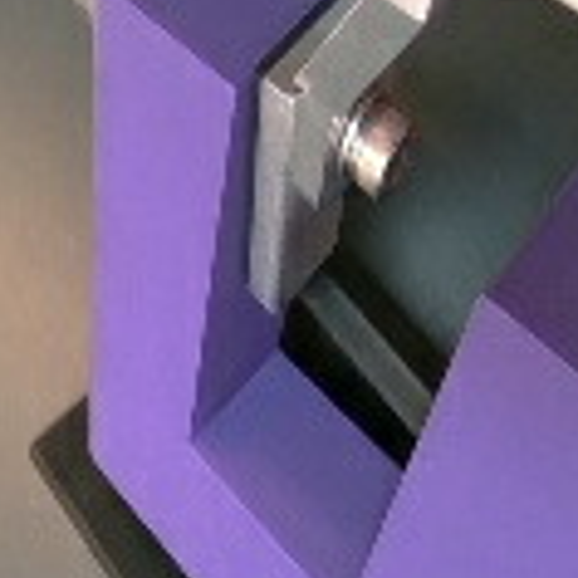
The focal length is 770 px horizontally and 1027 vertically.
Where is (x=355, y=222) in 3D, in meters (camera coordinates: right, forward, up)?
(0.017, 0.214, 0.013)

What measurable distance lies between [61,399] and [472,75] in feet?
0.473

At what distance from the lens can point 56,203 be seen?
9.71 inches

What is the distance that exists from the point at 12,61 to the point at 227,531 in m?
0.157

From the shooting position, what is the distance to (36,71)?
9.83 inches

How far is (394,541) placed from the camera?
5.06 inches

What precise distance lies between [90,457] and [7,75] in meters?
0.110

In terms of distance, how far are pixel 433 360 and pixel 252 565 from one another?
0.199 feet

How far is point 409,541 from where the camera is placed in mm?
126

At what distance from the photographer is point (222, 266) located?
5.27 inches

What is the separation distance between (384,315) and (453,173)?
0.033 m

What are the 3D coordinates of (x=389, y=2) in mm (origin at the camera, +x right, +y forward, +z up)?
(13, 104, 28)

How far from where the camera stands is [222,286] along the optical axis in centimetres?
13.7

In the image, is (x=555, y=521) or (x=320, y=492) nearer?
(x=555, y=521)

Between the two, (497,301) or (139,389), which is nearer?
(497,301)

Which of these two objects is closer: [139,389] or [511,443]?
[511,443]

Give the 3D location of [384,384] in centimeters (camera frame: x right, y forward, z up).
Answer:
(1.9, 16.3, -1.5)

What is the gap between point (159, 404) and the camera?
15.9cm

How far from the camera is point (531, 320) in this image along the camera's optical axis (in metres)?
0.099

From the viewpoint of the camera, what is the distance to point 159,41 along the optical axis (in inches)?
4.65
